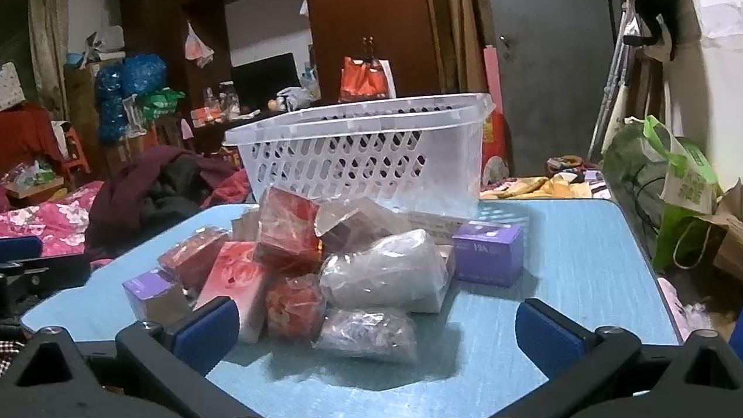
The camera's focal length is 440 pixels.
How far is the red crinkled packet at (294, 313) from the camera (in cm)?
30.3
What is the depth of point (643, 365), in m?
0.073
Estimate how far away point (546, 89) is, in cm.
255.0
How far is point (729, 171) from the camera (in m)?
0.819
